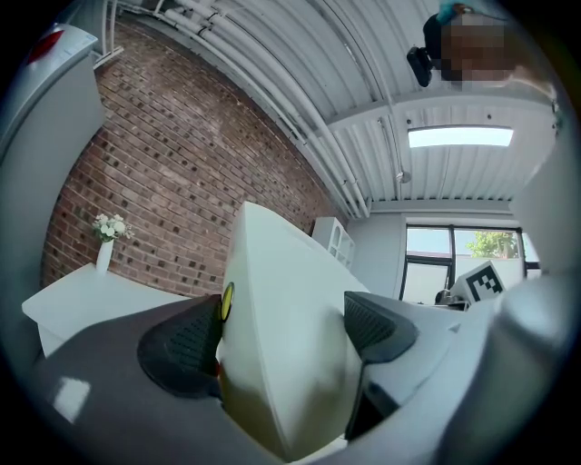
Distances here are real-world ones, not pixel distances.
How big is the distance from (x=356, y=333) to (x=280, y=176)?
1.441m

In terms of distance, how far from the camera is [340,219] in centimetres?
246.9

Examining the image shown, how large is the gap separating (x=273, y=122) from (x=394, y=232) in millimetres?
2509

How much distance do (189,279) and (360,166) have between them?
8.076 feet

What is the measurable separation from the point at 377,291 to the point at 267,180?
229.0cm

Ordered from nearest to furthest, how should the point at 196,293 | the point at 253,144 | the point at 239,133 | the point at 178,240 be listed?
the point at 178,240 → the point at 196,293 → the point at 239,133 → the point at 253,144

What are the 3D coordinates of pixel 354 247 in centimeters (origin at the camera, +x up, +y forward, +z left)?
(-30.1, 221.0, -114.4)

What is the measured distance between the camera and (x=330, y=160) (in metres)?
1.527

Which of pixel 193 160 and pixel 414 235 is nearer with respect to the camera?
pixel 193 160

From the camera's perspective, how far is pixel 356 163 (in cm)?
182.4

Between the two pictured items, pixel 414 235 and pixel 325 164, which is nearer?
pixel 325 164

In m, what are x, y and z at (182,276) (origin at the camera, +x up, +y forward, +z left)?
(-0.311, 0.759, 0.697)

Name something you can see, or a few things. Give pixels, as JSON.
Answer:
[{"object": "board", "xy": [286, 351]}]

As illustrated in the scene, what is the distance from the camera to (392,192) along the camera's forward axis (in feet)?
6.804

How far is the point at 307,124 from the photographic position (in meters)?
1.197

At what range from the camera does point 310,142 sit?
1416mm

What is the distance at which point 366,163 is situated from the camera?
1.763 meters

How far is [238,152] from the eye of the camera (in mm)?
1018
